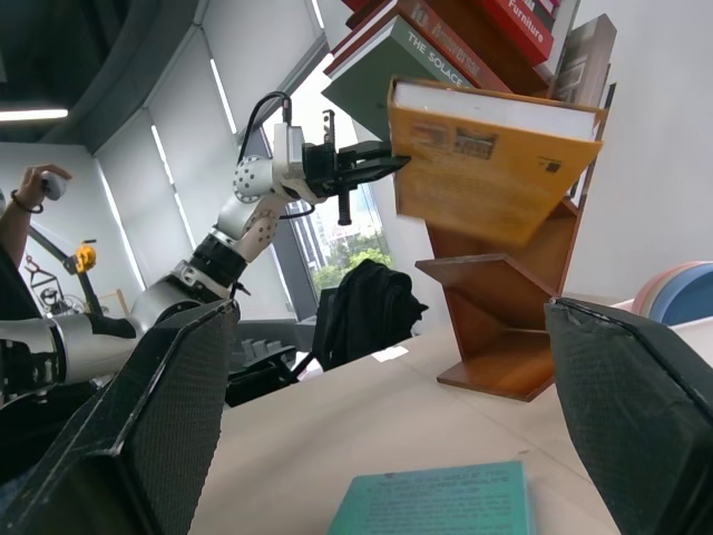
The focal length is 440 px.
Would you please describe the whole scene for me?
A white and black robot arm reaches toward an orange-yellow book beside a brown wooden shelf holding more books. A teal book lies on the pale table in front, between two dark gripper fingers at the edges of the view. Behind them are a black bag or cloth, tall pale window blinds and a person's raised arm at the left.

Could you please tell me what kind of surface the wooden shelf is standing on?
It is standing on a light beige tabletop.

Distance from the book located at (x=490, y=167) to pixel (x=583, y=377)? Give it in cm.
34.6 centimeters

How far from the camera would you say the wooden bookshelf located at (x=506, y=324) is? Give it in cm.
66.1 centimeters

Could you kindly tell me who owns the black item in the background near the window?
Sorry, I can't tell from the photo.

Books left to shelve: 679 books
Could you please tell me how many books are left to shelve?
There are 679 books left to shelve.

